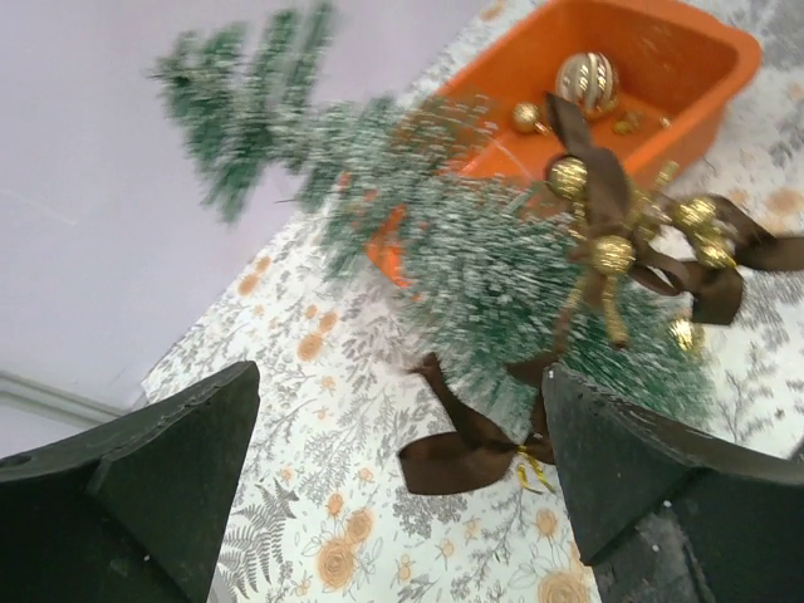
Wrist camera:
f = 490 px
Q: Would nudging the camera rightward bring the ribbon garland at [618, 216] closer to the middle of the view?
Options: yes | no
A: yes
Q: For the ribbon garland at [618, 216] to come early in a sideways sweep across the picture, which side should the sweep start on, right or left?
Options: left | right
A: right
